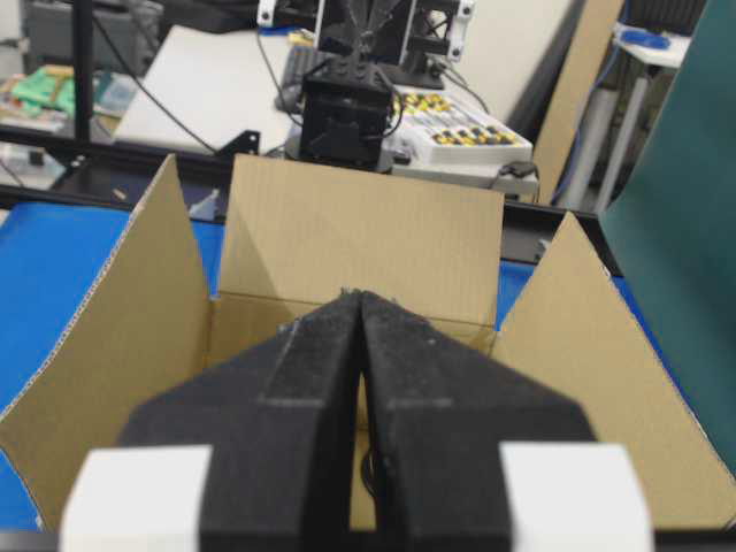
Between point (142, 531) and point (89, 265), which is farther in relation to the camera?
point (89, 265)

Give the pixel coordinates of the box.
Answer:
(362,236)

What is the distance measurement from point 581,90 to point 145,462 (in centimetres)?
317.3

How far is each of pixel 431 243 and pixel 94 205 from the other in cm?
44.0

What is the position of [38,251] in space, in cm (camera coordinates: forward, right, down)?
(68.7, -29.8, -3.3)

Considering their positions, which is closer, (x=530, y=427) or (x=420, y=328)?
(x=530, y=427)

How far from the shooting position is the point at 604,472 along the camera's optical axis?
0.080 metres

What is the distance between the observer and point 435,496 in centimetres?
7.7

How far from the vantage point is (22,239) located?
2.289 feet

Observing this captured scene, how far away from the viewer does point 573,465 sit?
81mm

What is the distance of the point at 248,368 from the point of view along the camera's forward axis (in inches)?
4.38

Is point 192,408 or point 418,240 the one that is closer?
point 192,408

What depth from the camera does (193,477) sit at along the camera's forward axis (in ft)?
0.263

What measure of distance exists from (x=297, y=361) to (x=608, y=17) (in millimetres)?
3110

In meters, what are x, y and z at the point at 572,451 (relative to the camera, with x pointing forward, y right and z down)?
(0.083, 0.023, 0.018)

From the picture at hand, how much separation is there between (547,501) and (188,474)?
0.126 ft

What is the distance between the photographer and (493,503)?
7.9cm

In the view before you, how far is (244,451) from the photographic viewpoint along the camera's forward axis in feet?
0.276
